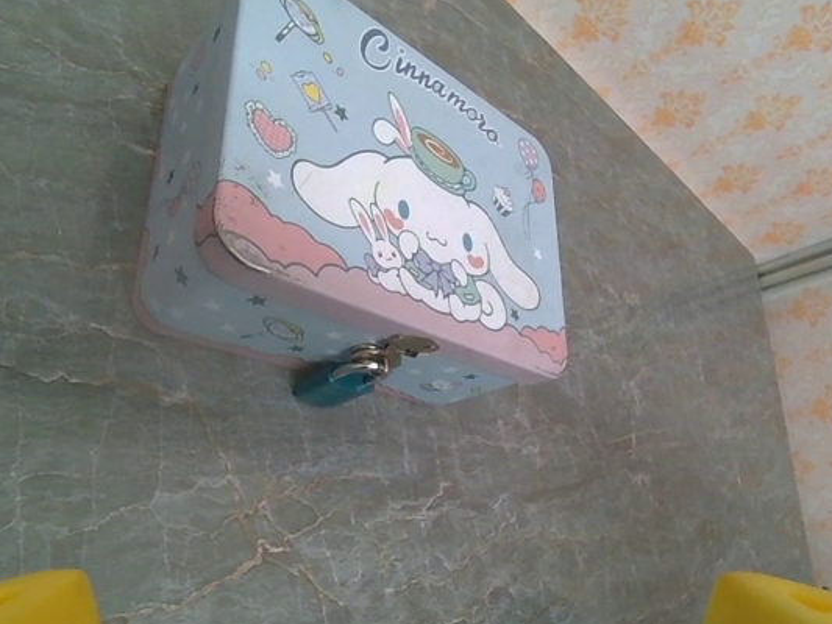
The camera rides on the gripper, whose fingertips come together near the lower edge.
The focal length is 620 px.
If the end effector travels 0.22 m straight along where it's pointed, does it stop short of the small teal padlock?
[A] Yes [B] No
B
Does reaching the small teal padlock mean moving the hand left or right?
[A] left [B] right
A
